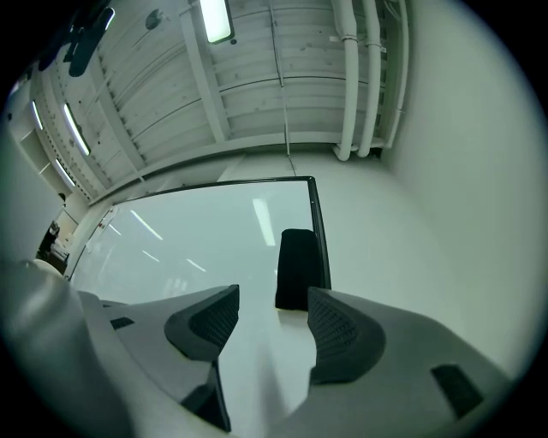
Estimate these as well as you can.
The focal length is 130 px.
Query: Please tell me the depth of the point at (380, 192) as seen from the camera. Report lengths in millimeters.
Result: 781mm.
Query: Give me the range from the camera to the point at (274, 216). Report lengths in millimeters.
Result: 270mm.
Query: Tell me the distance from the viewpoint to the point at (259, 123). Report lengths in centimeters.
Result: 117.7cm.
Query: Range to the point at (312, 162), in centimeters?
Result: 111.6cm.
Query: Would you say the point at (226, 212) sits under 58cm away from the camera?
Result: Yep.
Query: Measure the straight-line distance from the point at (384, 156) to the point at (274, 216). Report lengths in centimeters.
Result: 152.1cm.
